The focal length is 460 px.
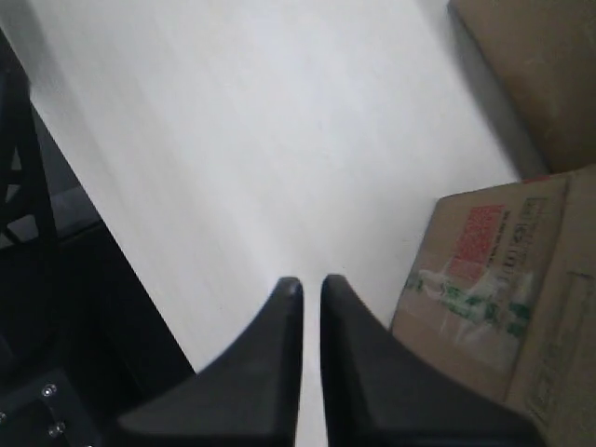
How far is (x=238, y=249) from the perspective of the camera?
0.345 meters

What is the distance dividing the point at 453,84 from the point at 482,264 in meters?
0.187

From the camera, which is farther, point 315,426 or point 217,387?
point 315,426

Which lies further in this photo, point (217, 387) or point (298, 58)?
point (298, 58)

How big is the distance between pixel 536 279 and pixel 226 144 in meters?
0.231

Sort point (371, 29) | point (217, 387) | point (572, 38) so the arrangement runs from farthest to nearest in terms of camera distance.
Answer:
point (371, 29), point (572, 38), point (217, 387)

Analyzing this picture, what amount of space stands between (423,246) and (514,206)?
12.5 cm

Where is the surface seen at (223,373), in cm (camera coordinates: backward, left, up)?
(-7.0, 1.1, -2.5)

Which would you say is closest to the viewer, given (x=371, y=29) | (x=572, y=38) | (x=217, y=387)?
(x=217, y=387)

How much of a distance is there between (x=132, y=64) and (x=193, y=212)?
0.117m

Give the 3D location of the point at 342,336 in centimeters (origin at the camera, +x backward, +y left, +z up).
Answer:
(-8.6, -0.8, -2.4)

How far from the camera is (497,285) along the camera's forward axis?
0.213 metres

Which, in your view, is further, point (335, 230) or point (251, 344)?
point (335, 230)

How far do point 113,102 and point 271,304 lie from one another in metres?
0.290

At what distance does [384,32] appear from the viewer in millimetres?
366

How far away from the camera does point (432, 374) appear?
72mm

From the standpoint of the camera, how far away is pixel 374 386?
6.7 cm

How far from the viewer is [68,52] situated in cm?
33.6

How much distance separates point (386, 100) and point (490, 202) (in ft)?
0.459

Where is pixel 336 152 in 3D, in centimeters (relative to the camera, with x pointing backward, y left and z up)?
(-35.3, -3.0, 4.3)

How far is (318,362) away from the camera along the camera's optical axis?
0.348 m

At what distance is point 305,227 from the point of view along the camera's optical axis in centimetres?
34.8

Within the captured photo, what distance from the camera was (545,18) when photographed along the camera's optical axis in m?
0.271
